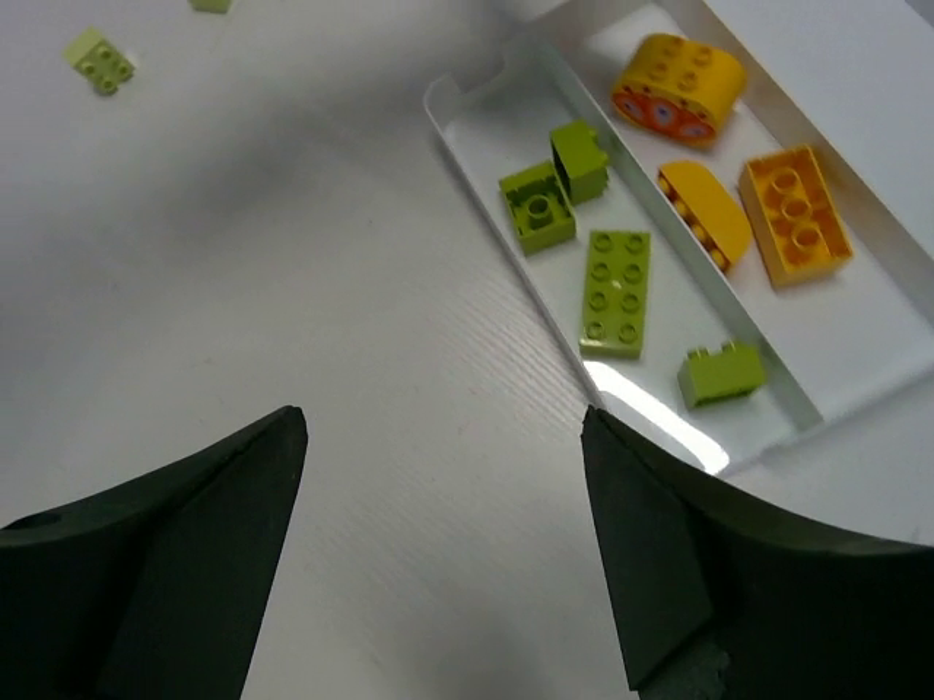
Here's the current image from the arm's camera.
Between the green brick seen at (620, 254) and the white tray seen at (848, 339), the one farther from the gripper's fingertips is the white tray.
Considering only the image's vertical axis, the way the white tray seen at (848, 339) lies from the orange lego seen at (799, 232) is down.
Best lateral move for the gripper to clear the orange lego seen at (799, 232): left.
